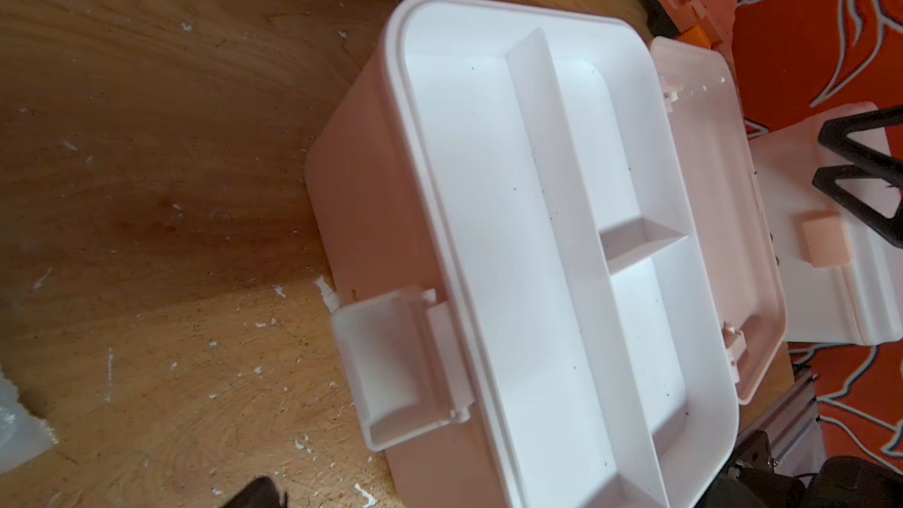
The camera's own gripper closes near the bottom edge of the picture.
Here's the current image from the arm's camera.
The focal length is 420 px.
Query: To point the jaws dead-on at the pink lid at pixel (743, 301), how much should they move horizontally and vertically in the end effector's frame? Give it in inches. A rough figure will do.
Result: right by 8 inches, down by 4 inches
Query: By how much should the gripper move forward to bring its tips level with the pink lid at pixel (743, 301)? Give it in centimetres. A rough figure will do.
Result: roughly 24 centimetres
